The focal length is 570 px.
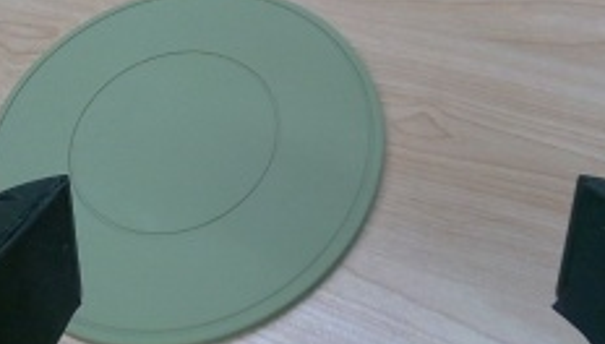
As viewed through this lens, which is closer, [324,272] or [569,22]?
[324,272]

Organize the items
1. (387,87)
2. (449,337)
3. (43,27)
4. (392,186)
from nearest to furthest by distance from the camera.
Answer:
(449,337)
(392,186)
(387,87)
(43,27)

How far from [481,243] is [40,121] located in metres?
0.18

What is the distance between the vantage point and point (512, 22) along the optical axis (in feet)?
0.78

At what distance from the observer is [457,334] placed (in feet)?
0.59

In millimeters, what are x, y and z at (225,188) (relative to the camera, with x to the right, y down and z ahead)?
(-29, 6, 211)

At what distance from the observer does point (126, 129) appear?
22.8 cm

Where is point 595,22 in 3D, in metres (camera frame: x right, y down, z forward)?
(0.118, -0.060, 0.233)

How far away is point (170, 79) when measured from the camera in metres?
0.24

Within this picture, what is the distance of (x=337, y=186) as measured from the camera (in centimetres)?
20.7

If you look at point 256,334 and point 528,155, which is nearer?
point 256,334

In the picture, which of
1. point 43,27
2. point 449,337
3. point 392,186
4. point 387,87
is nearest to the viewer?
point 449,337

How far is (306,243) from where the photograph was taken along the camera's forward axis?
19.8cm

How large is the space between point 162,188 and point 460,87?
0.398 ft

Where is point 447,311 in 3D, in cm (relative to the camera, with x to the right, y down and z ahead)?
(4.6, 4.5, 18.5)

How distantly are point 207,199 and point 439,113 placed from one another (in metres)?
0.09

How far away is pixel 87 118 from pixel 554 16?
0.20 m

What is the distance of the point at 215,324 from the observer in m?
0.19

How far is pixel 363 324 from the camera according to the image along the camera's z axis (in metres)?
0.18

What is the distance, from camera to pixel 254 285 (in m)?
0.19

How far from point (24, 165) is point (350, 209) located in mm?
132

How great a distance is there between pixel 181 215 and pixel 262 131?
4.5cm
